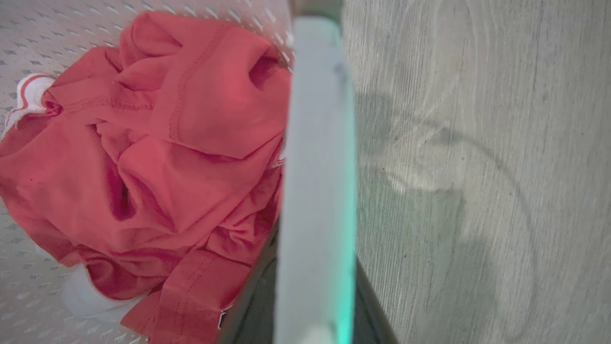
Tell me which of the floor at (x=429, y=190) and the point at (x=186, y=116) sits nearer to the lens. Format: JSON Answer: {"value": "point at (x=186, y=116)"}
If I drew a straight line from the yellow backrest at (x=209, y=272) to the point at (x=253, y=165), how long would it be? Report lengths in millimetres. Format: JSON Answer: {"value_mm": null}
